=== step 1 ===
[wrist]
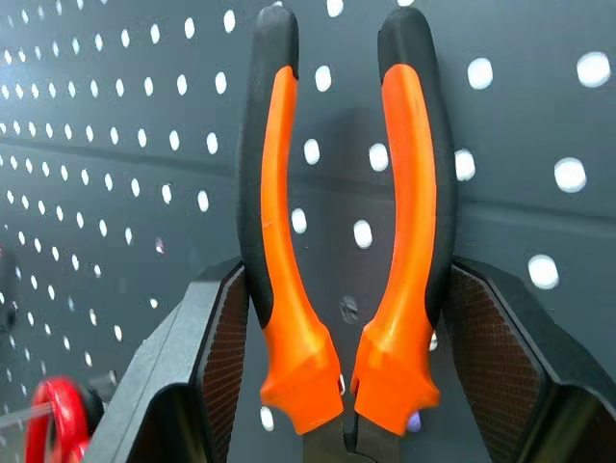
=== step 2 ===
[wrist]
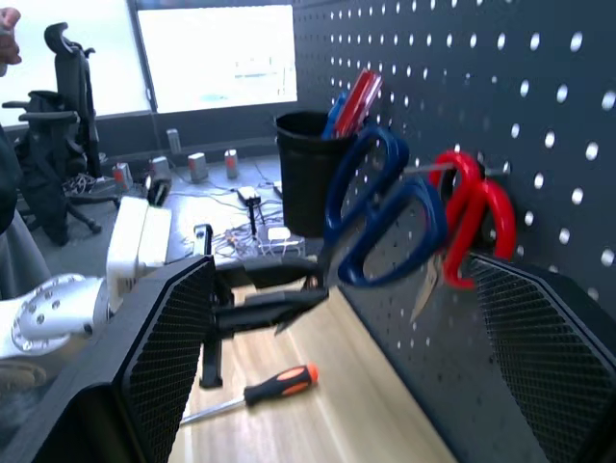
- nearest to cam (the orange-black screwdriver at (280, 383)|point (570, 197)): Point (570, 197)
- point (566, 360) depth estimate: 68 millimeters
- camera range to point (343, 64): 429 millimeters
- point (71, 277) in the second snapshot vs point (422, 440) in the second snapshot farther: Point (422, 440) in the second snapshot
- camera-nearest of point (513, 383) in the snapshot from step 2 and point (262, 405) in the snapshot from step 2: Point (513, 383) in the snapshot from step 2
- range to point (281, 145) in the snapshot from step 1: 88 millimeters
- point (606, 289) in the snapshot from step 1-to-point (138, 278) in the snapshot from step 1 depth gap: 91 millimeters
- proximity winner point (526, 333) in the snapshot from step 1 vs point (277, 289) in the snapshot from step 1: Point (526, 333) in the snapshot from step 1
